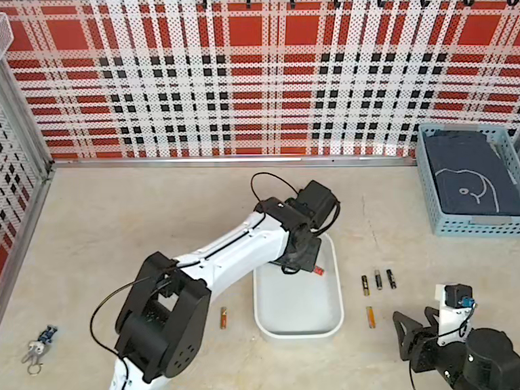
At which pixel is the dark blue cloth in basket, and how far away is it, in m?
(470, 176), 1.085 m
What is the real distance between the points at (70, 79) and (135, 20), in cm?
22.0
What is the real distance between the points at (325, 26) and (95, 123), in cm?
58.9
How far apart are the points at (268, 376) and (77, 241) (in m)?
0.506
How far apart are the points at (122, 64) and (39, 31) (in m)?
0.170
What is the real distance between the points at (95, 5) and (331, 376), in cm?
82.7
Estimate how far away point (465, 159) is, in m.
1.179
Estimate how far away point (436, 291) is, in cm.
75.2
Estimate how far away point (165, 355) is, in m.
0.575
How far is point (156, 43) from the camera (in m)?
1.036
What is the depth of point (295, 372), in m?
0.901
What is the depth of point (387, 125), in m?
1.229
